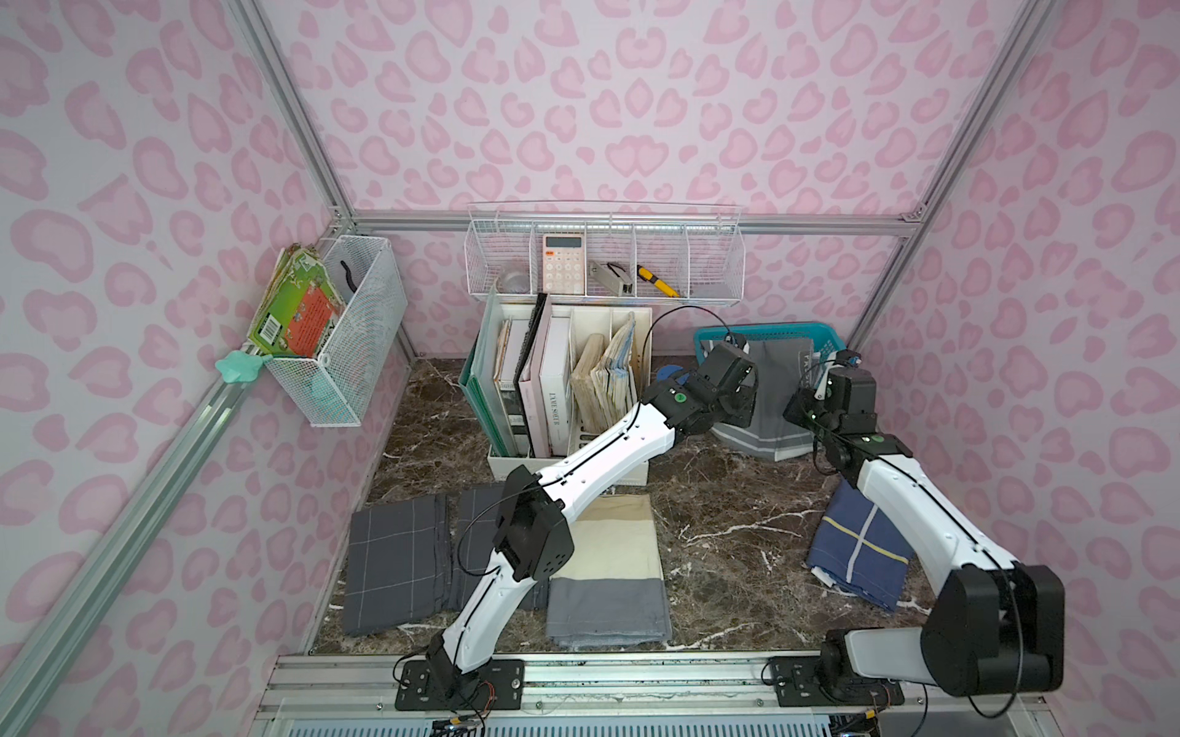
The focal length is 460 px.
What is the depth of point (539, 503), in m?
0.600
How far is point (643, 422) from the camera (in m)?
0.585
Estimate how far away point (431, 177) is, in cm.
91.9
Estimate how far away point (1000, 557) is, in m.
0.444
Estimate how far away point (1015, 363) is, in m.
0.786
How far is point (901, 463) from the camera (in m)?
0.575
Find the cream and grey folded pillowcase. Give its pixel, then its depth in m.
(612, 593), 0.830 m
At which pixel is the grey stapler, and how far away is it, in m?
(610, 273), 1.009 m
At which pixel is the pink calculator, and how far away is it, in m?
(564, 271), 0.966 m
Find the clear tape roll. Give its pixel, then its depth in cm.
(517, 284), 100.0 cm
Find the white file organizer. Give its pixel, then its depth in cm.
(570, 371), 93.3 cm
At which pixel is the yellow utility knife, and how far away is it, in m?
(661, 285), 0.996 m
